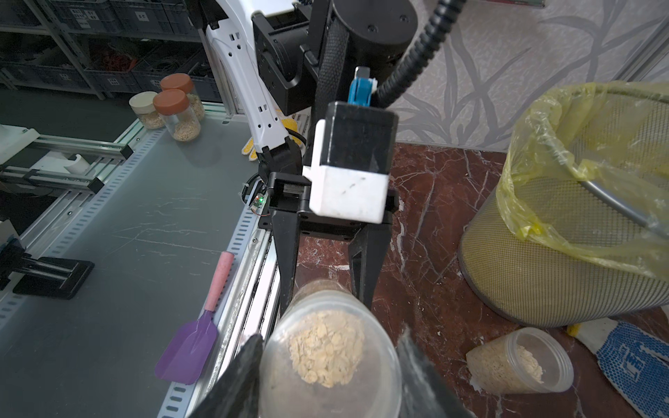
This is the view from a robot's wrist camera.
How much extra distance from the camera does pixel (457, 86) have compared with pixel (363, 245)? 0.461 metres
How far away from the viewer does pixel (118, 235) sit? 0.522 metres
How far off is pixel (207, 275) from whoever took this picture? 0.469 metres
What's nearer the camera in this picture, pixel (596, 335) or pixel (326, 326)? pixel (326, 326)
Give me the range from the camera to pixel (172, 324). 0.418 metres
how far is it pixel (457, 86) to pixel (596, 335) 0.575 metres
